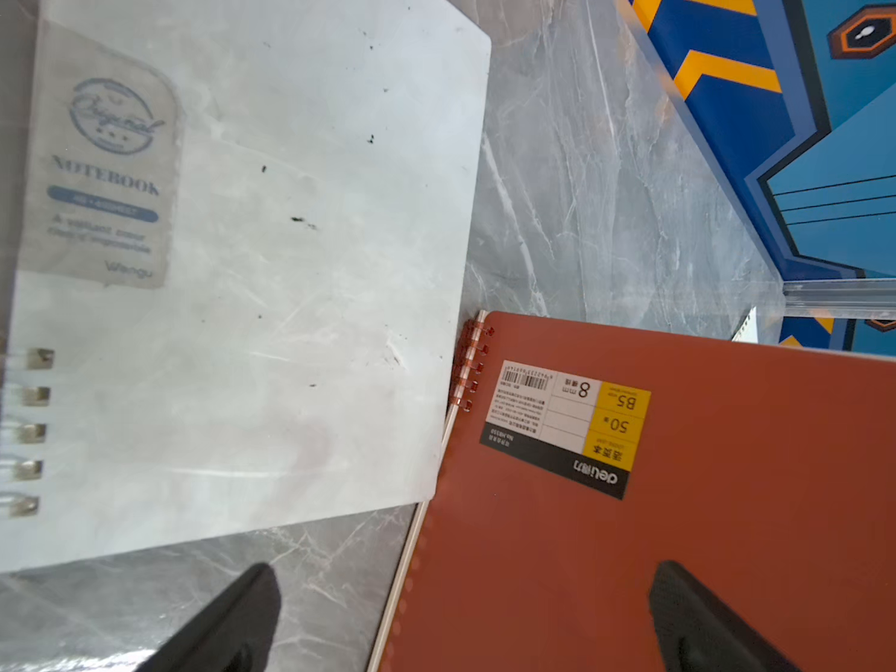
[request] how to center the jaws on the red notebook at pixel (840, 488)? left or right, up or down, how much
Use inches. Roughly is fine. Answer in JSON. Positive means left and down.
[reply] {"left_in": -4, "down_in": 0}
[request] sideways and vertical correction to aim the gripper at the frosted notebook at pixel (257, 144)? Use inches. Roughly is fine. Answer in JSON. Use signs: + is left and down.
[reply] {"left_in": 3, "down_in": -3}
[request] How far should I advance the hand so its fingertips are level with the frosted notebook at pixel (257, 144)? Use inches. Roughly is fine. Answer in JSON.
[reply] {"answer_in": 4}
